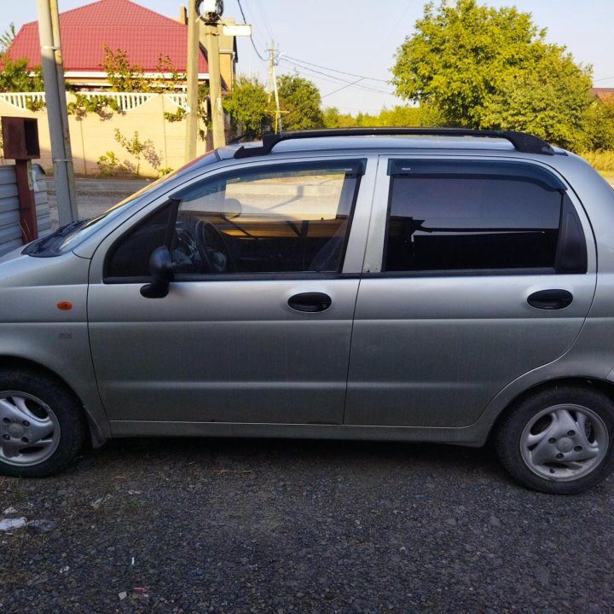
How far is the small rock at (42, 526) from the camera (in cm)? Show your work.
Opposite edges: (27, 525), (54, 525)
Real span ~ 13.4 cm
Span in the image = 54 - 27 = 27 px
Focal length ~ 650 px
Depth = focal length * real span / span in the image = 650 * 13.4 / 27 = 322.6 cm
